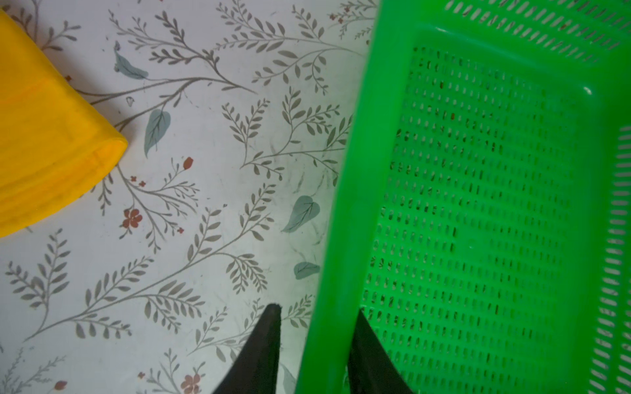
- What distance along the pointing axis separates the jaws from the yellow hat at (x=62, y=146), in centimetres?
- around 7.5 centimetres
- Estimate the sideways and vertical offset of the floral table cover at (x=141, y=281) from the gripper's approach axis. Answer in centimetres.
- 11.7 centimetres left, then 3.2 centimetres down
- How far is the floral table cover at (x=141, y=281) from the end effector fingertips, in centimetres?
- around 13.1 centimetres
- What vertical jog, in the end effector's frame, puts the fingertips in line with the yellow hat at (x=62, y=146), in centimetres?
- 4.9 centimetres up
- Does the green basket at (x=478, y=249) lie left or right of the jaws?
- right
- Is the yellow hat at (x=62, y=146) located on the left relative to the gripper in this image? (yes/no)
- yes
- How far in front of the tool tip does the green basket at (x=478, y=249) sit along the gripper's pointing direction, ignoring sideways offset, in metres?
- around 0.070 metres
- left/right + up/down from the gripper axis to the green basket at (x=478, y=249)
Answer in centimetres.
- 12.9 centimetres right, then 2.7 centimetres down
